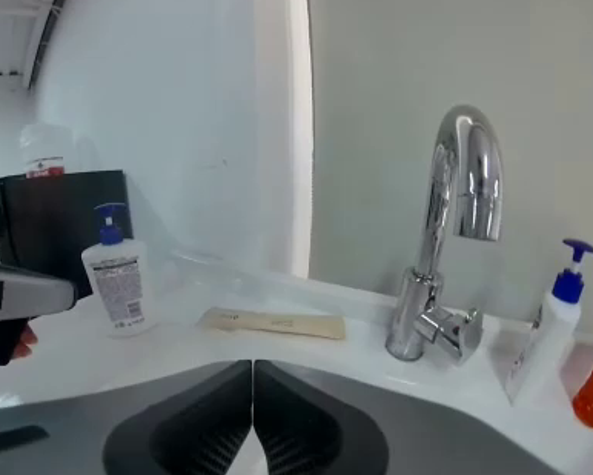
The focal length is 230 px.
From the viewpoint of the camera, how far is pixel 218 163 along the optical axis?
1.333 feet

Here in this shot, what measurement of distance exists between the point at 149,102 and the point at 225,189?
0.344 m

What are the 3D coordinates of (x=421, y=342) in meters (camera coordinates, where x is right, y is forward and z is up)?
(0.151, 0.252, -0.121)

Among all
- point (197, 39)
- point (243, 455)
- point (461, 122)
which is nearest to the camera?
point (461, 122)

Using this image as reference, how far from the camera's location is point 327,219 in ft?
1.661

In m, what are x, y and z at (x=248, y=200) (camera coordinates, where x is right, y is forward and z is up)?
(-0.084, 0.397, 0.065)

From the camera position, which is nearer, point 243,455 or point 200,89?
point 243,455

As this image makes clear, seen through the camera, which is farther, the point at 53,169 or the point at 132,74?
the point at 53,169

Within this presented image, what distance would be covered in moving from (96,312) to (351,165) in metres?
0.553

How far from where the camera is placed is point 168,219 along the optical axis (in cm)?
52.2

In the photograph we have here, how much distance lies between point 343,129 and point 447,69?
223mm

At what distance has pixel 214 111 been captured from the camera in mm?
382

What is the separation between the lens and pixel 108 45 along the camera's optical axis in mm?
513

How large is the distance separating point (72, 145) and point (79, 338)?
997 millimetres

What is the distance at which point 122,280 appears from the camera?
26.2cm

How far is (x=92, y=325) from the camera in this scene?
274 millimetres

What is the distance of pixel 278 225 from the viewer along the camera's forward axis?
17.67 inches

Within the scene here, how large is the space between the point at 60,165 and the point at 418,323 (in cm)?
124.2

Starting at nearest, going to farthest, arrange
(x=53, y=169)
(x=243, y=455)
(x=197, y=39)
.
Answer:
1. (x=243, y=455)
2. (x=197, y=39)
3. (x=53, y=169)

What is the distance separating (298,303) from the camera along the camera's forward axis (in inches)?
14.46

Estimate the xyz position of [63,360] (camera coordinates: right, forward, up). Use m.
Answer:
(-0.304, 0.194, -0.168)

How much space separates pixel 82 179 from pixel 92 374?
559 millimetres

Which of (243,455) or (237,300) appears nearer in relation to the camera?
(243,455)
